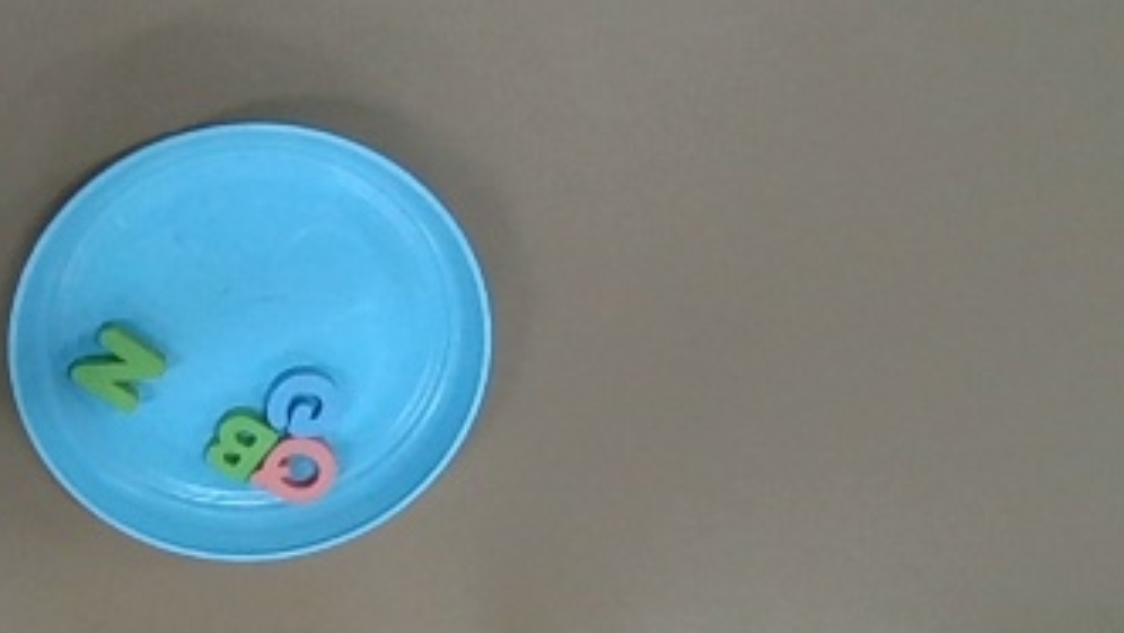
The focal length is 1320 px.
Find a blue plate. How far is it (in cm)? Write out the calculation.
Pixel: (262, 252)
Opposite edges: (11, 341), (489, 341)
Size in pixels = 489 - 11 = 478 px
Actual size: about 19.7 cm
Distance from the camera = focal length * actual size / size in pixels = 1320 * 19.7 / 478 = 54.4 cm
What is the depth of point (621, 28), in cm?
52.8
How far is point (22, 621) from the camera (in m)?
0.611
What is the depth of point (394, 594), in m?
0.637
